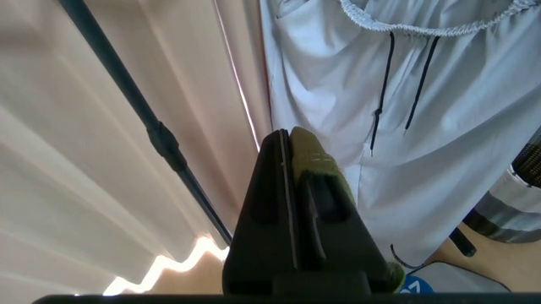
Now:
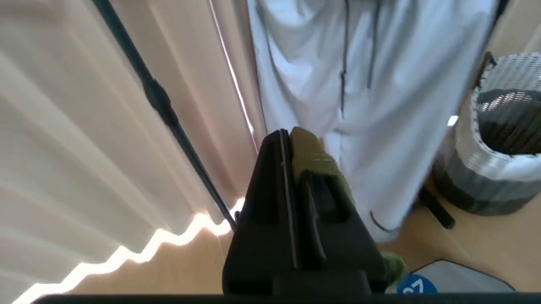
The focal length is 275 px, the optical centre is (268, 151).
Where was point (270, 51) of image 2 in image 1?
[285, 78]
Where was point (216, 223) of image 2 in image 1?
[220, 248]
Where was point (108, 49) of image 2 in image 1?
[105, 77]
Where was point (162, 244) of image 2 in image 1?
[164, 271]
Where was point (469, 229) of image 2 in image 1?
[489, 254]
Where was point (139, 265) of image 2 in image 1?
[137, 293]
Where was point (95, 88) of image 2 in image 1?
[89, 118]
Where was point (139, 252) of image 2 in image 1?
[139, 282]
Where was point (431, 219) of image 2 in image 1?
[449, 244]
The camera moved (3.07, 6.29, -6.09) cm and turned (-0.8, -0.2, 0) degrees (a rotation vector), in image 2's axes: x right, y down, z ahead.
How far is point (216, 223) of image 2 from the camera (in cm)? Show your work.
In image 1: (220, 248)
Lens distortion: small
Corrected for the turn = (220, 248) rotated by (0.8, 0.2, 0) degrees = (221, 244)
Disparity in y = 244 − 223 = 21 px
Pixels from centre = 244 − 151 = 93 px
Depth = (focal length × move down − pixels from centre × move ahead) / disparity = (275 × 6.29 − 93 × (-6.09)) / 21 = (1729.75 − (-566.37)) / 21 = 2296.12 / 21 = 109.3 cm
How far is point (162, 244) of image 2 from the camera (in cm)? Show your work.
In image 1: (164, 271)
Lens distortion: small
Corrected for the turn = (164, 271) rotated by (0.8, 0.2, 0) degrees = (166, 266)
Disparity in y = 266 − 244 = 22 px
Pixels from centre = 266 − 151 = 115 px
Depth = (focal length × move down − pixels from centre × move ahead) / disparity = (275 × 6.29 − 115 × (-6.09)) / 22 = (1729.75 − (-700.35)) / 22 = 2430.1 / 22 = 110.5 cm
